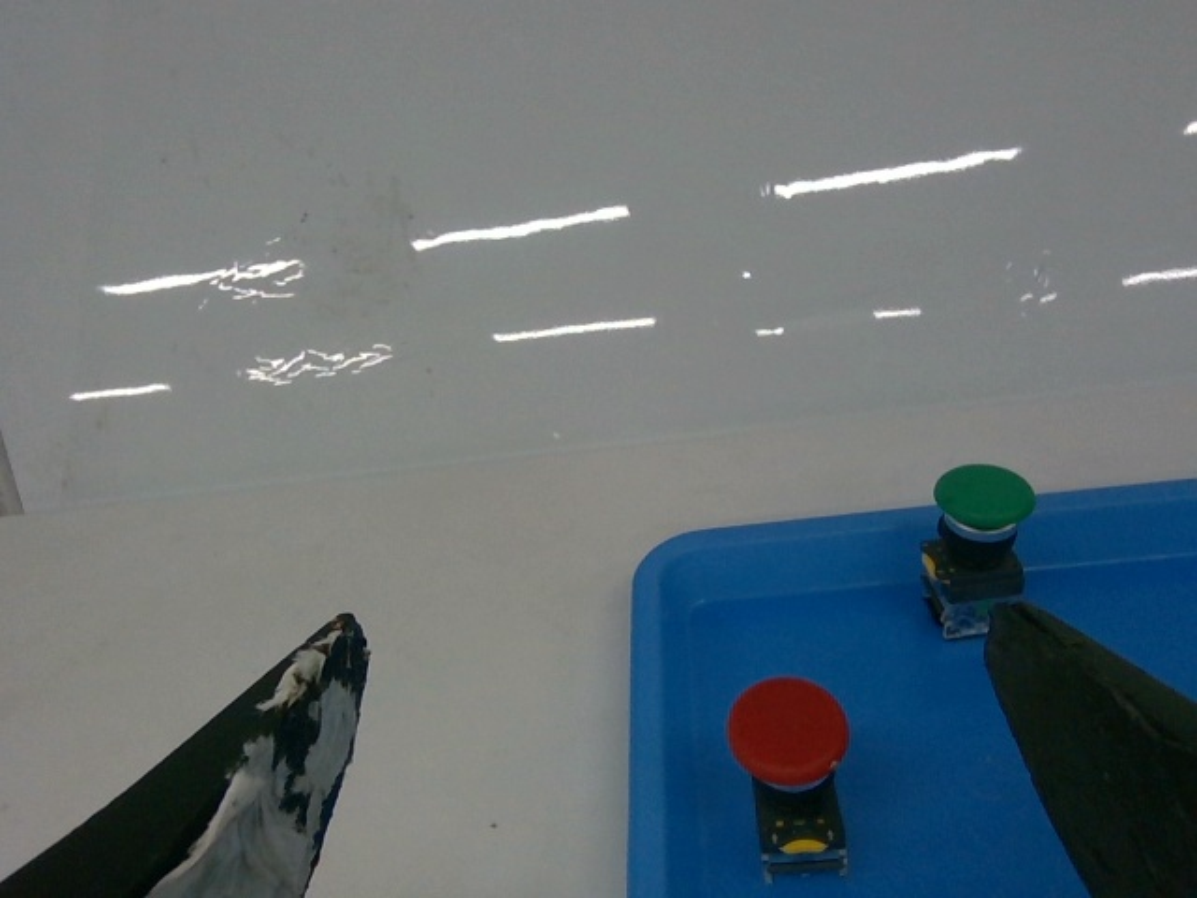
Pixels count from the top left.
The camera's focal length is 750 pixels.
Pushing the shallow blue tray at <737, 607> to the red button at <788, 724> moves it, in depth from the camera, closer
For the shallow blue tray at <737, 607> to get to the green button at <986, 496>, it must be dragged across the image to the right.
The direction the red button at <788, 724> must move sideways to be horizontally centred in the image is left.
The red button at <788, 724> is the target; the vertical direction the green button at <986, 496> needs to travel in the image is down.
